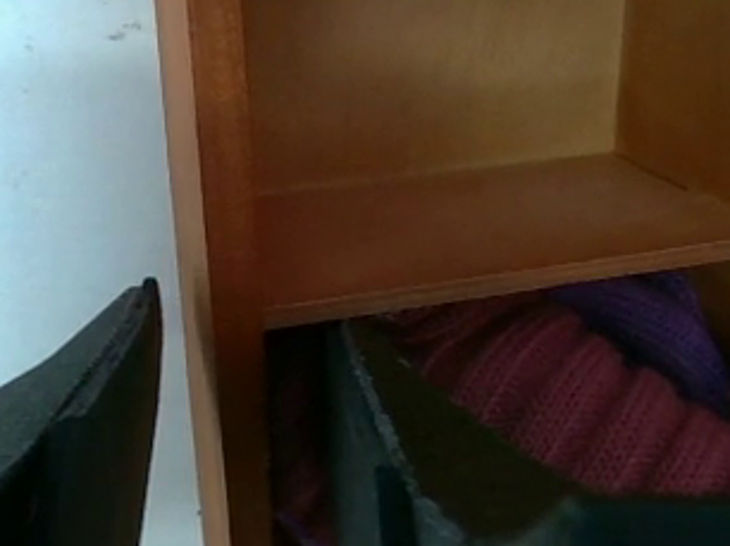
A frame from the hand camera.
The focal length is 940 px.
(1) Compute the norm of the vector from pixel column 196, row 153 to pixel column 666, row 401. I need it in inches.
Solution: The distance separating pixel column 196, row 153 and pixel column 666, row 401 is roughly 3.2 inches.
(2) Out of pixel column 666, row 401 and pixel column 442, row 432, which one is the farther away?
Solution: Checking pixel column 666, row 401 against pixel column 442, row 432, the farther from the camera turns out to be pixel column 666, row 401.
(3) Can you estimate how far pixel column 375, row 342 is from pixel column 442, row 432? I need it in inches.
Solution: The actual distance between pixel column 442, row 432 and pixel column 375, row 342 is close to 1.2 inches.
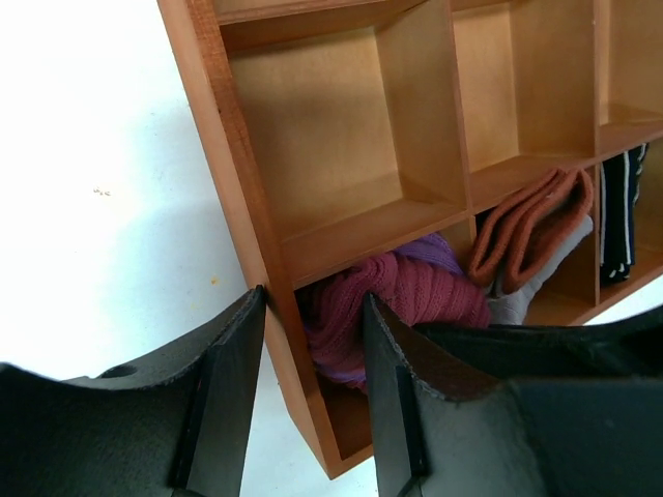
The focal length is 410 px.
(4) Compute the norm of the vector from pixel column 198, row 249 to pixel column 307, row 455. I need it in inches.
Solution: The distance separating pixel column 198, row 249 and pixel column 307, row 455 is roughly 5.1 inches.
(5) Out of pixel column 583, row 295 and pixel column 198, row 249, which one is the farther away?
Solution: Checking pixel column 583, row 295 against pixel column 198, row 249, the farther from the camera turns out to be pixel column 583, row 295.
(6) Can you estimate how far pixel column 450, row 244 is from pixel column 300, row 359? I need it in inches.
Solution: The actual distance between pixel column 300, row 359 and pixel column 450, row 244 is close to 3.3 inches.
